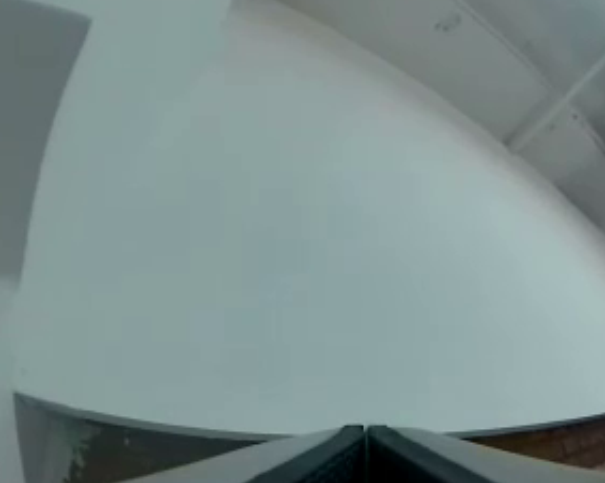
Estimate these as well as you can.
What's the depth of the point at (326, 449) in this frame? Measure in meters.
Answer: 0.084
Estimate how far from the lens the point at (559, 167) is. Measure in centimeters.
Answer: 194.5
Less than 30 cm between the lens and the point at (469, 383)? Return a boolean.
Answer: False
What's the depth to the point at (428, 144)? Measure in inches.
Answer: 40.7
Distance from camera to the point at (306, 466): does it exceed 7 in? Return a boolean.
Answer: False
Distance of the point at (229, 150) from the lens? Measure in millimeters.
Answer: 538
